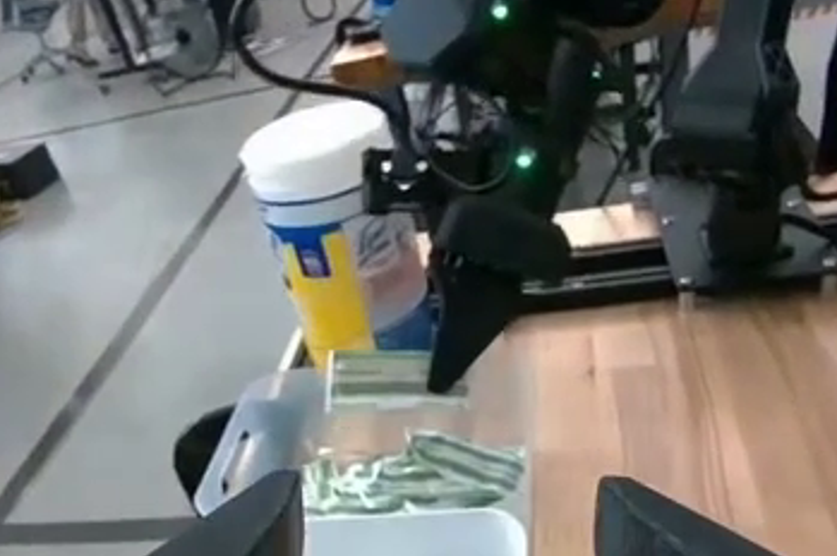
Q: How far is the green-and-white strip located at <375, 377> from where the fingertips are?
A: approximately 426 mm
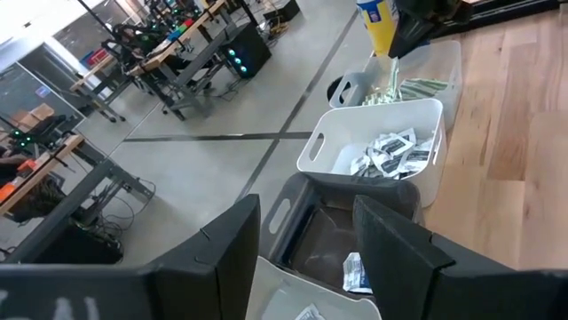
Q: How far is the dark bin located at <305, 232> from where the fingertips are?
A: approximately 364 mm
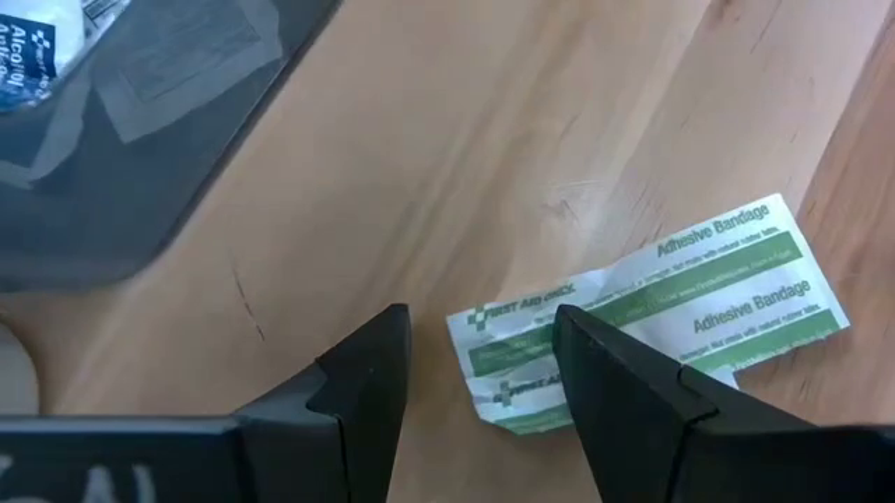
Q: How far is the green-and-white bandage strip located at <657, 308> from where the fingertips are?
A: approximately 39 mm
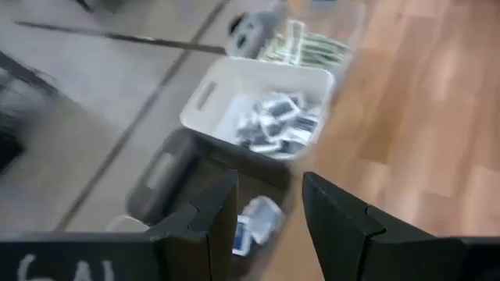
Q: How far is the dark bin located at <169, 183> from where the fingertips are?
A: approximately 314 mm
